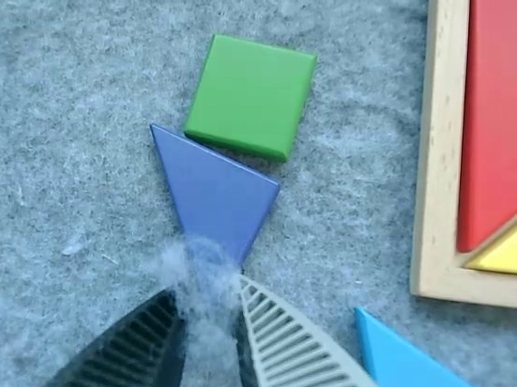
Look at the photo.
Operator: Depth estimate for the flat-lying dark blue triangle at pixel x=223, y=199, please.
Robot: 13.0 cm
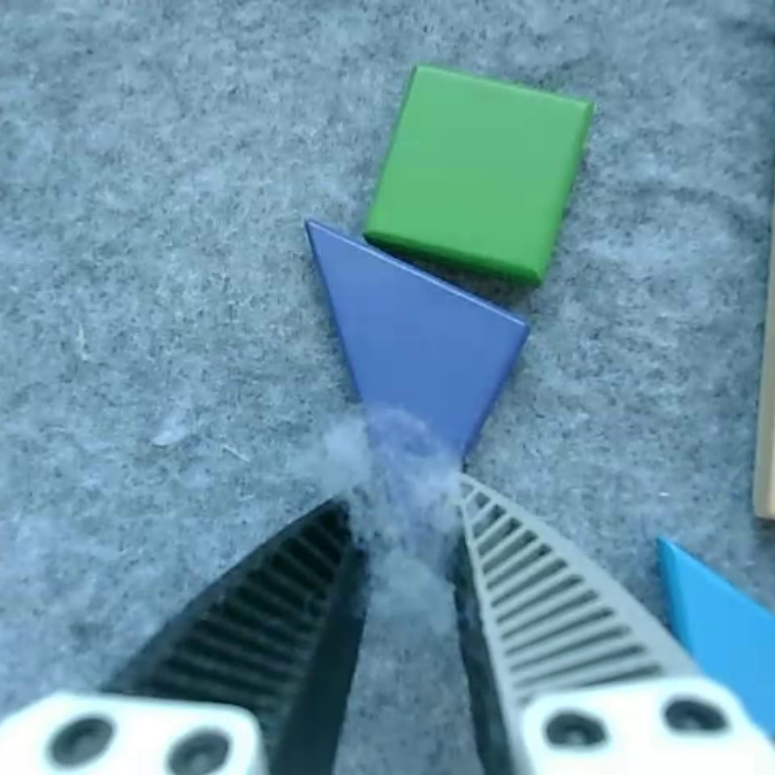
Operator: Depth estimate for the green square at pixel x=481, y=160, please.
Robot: 13.3 cm
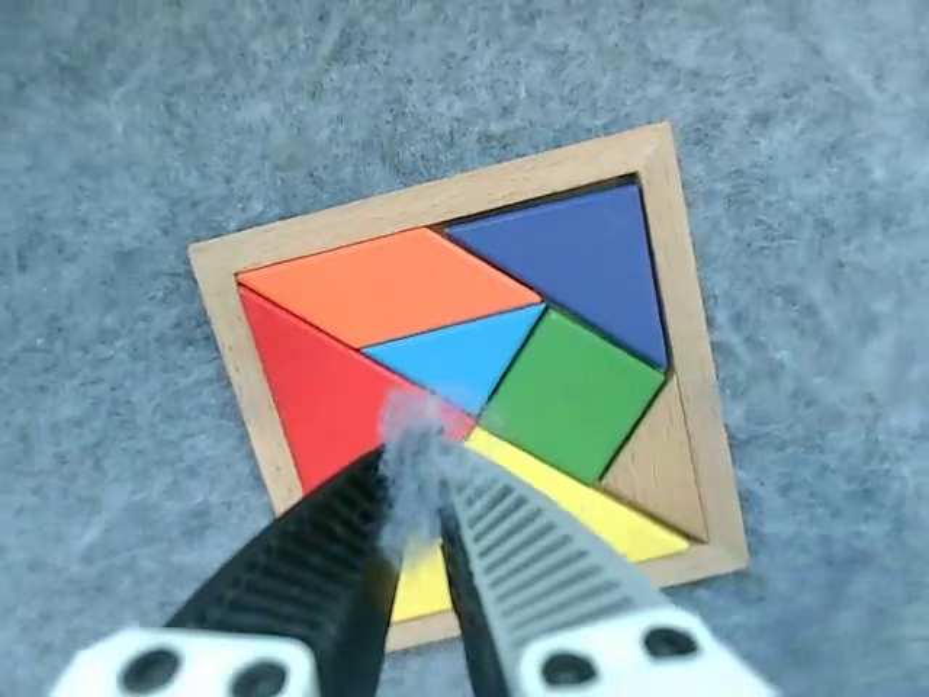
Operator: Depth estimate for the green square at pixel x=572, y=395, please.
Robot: 16.5 cm
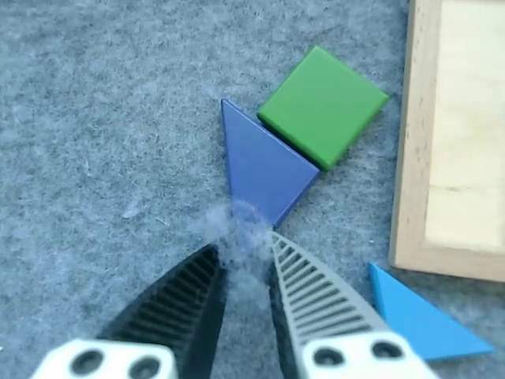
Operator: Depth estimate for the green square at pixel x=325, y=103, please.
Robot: 13.0 cm
